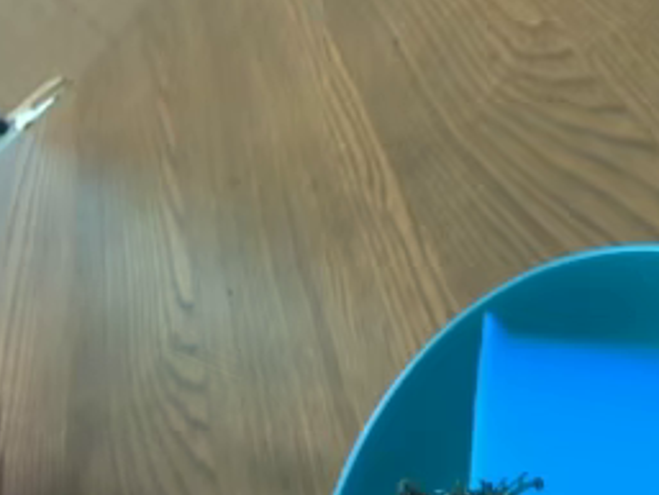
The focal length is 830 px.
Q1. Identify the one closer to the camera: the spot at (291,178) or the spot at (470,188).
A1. The spot at (470,188).

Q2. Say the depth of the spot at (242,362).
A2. 48.9 cm.

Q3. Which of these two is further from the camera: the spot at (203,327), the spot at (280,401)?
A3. The spot at (203,327).

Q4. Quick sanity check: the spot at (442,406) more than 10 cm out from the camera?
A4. Yes.

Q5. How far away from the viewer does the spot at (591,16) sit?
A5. 43.5 cm.

